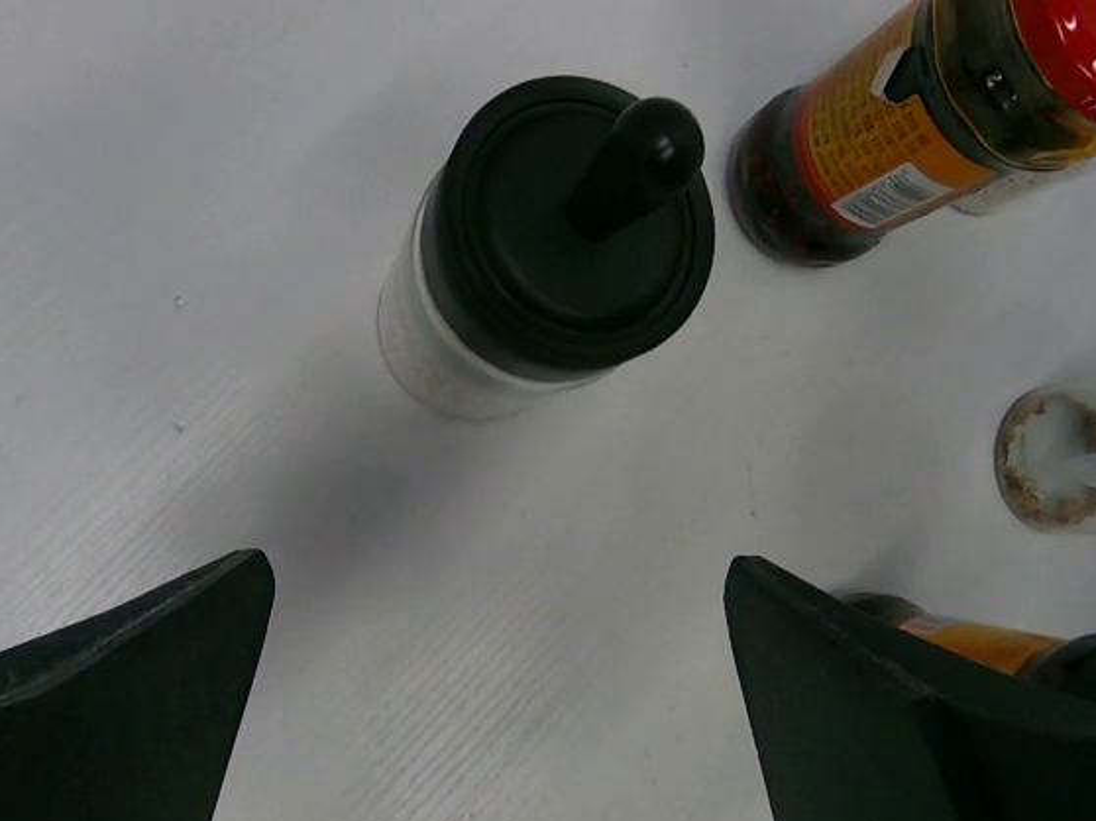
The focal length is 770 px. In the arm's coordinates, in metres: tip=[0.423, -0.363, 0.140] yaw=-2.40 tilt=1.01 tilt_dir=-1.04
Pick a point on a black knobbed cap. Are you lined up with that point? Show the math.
Black knobbed cap: pixel (564, 246)
Where the gripper would land if lowered vertically: (405, 564)
Error right in the image ≈ 0.011 m
Error up in the image ≈ 0.063 m
Image right, in the arm's axes = (cos(yaw), sin(yaw)) = (cos(-2.40), sin(-2.40)) = (-0.737, -0.675)
Image up, in the arm's axes = (-sin(yaw), cos(yaw)) = (0.675, -0.737)
Move = error right × image right + error up × image up = 0.011 × (-0.737, -0.675) + 0.063 × (0.675, -0.737) = (0.034, -0.054) m
Goal = tip + move = (0.423, -0.363) + (0.034, -0.054) = (0.457, -0.417) m
Length of the move = √(0.034² + (-0.054)²) = 0.064 m
Lined up (within 0.02 m)? 0.064 ≥ 0.02, so no
